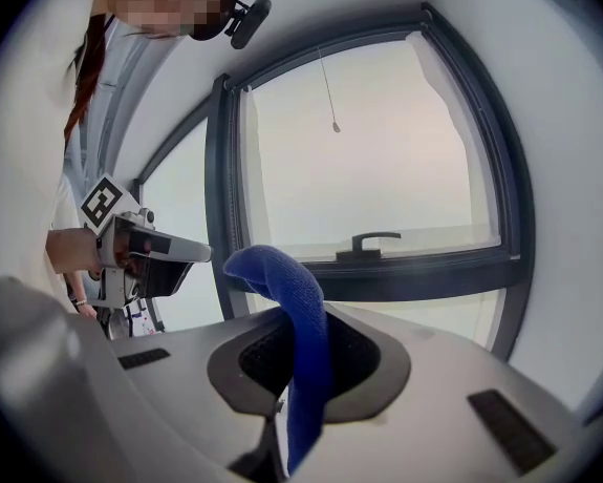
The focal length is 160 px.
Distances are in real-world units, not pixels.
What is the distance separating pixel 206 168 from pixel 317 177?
0.43m

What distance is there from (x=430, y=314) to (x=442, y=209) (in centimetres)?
28.8

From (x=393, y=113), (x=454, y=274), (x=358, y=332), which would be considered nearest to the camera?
(x=358, y=332)

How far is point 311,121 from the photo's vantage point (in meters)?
0.44

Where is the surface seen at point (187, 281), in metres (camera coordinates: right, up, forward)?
(-0.750, -0.273, 0.915)

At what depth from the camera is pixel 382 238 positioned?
1.309 feet

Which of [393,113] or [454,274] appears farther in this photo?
[393,113]

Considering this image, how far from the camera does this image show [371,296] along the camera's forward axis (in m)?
0.37

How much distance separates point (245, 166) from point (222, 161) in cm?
9.0

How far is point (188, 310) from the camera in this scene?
3.250 ft

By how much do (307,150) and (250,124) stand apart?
0.31m

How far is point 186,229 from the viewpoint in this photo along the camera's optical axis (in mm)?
828

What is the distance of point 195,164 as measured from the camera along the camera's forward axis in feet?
2.39

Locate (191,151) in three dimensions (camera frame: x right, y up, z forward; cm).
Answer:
(-66.0, 51.5, 74.9)

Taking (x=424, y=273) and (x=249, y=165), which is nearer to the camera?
(x=424, y=273)

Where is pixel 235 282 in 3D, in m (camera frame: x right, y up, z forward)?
(-0.245, -0.155, 0.561)

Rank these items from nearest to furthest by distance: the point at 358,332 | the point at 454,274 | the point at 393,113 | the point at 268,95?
1. the point at 358,332
2. the point at 454,274
3. the point at 393,113
4. the point at 268,95

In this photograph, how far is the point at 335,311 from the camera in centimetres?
9.4

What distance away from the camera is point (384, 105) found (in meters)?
0.33

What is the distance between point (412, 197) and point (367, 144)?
0.643 ft

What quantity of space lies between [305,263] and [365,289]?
0.589ft

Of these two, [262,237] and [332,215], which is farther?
[262,237]

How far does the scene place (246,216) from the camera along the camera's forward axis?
0.57 m
